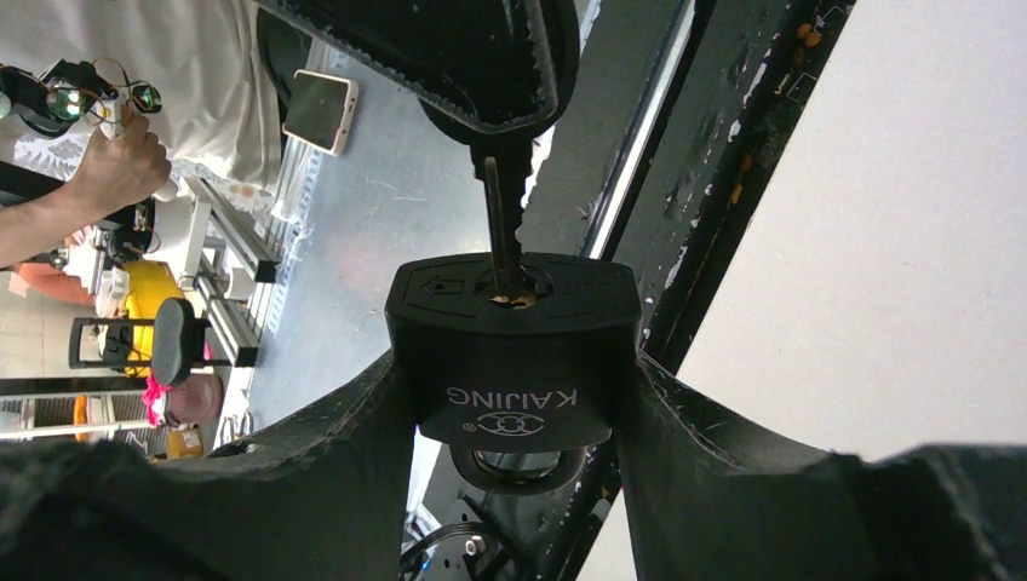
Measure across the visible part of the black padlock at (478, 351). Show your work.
Actual size ≈ 5.5 cm
Endpoints: (394, 350), (635, 355)
Size in pixels = sqrt((635 - 394)^2 + (355 - 350)^2) = 241 px
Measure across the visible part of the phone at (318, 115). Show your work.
Actual size ≈ 7.9 cm
Endpoints: (311, 146), (328, 75)
Size in pixels = sqrt((328 - 311)^2 + (146 - 75)^2) = 73 px
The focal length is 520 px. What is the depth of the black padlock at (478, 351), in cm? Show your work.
Distance from the camera = focal length * actual size / size in pixels = 520 * 5.5 / 241 = 11.9 cm
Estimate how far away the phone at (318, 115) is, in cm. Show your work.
Distance from the camera = focal length * actual size / size in pixels = 520 * 7.9 / 73 = 56.3 cm
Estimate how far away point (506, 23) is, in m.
0.07
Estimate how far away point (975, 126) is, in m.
0.19
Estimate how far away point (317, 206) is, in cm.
58.8
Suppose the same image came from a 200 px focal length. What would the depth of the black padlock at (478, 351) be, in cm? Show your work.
Distance from the camera = focal length * actual size / size in pixels = 200 * 5.5 / 241 = 4.6 cm
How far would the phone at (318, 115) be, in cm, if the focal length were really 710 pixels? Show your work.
Distance from the camera = focal length * actual size / size in pixels = 710 * 7.9 / 73 = 76.8 cm
